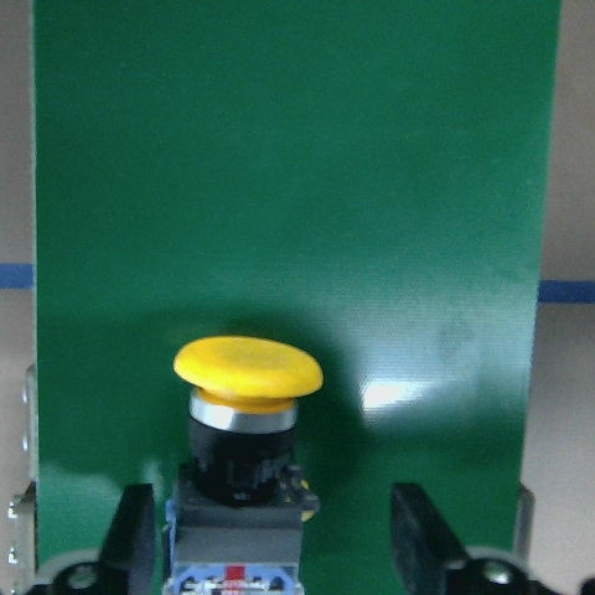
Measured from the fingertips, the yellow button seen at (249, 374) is 0.04 m away.
